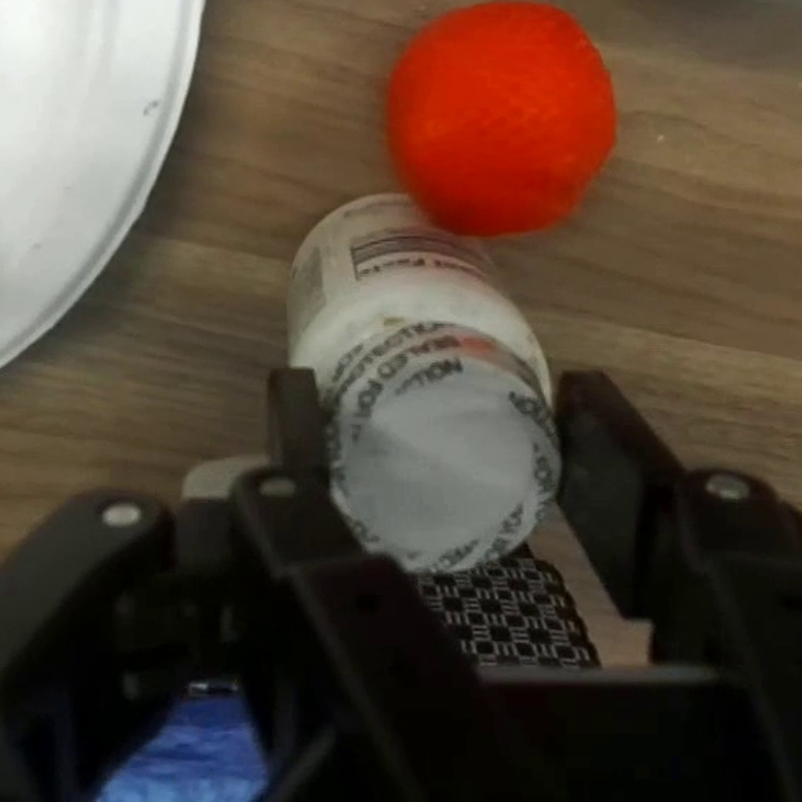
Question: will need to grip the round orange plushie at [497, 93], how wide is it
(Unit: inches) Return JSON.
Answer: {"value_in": 1.7}

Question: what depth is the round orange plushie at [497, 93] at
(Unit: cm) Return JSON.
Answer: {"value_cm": 18.5}

